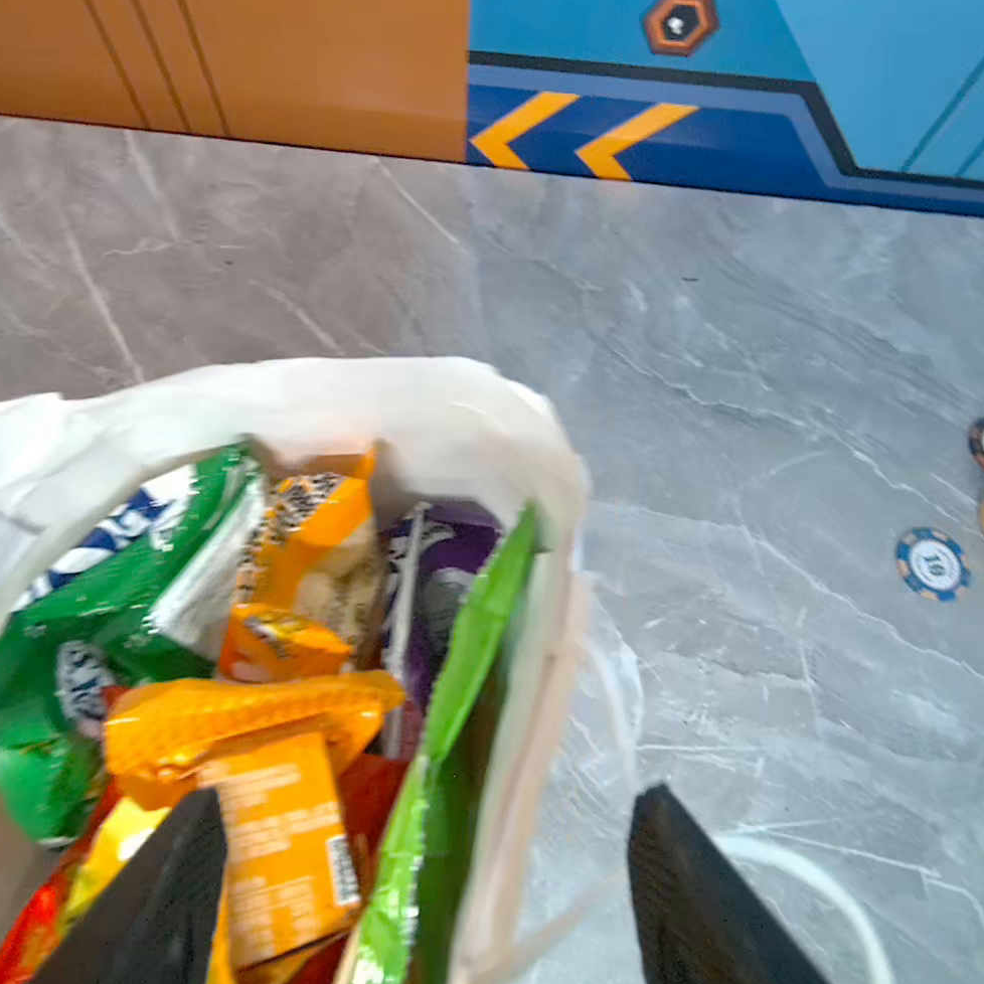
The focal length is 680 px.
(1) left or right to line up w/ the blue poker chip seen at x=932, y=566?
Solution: right
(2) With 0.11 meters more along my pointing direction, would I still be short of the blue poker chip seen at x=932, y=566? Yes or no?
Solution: Yes.
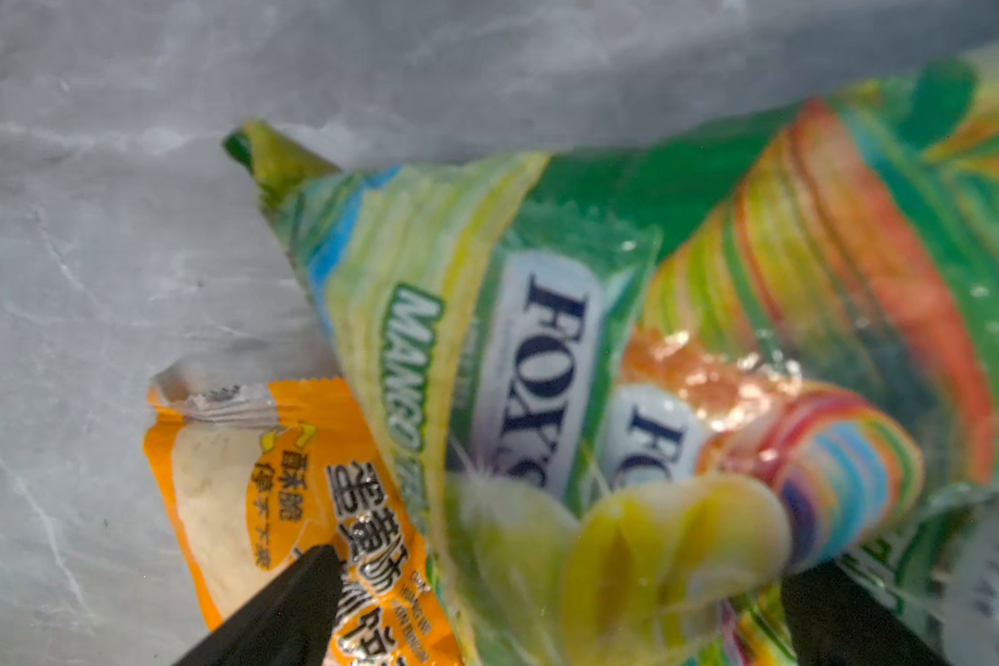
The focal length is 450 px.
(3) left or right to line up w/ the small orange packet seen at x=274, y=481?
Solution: left
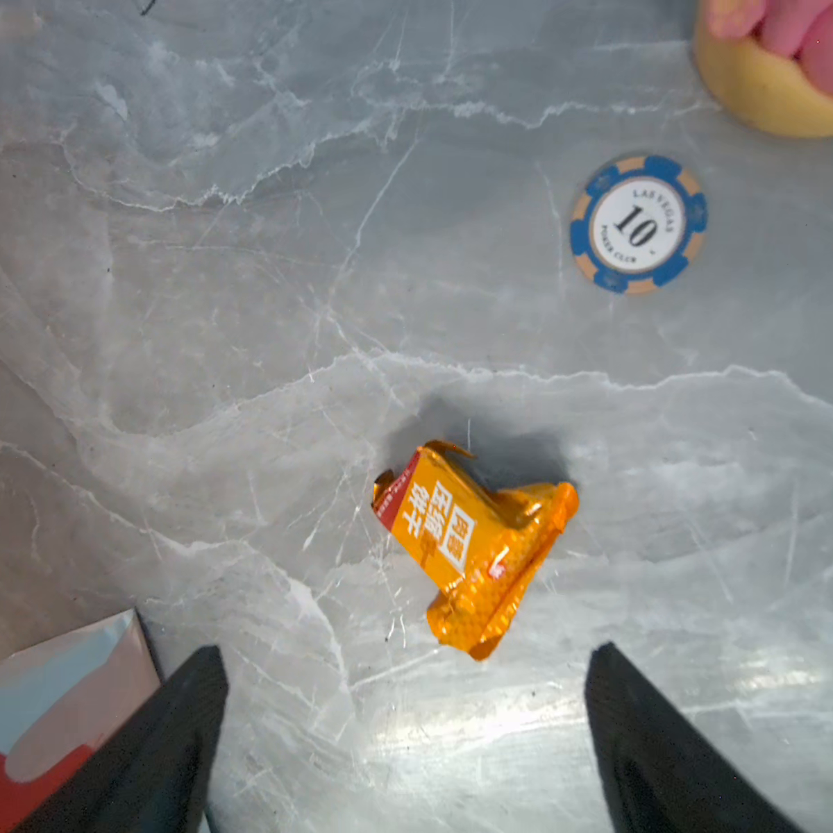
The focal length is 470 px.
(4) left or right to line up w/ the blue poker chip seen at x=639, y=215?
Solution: right
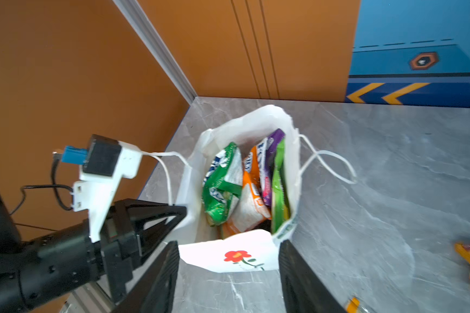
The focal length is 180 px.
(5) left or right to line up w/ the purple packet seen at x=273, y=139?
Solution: right
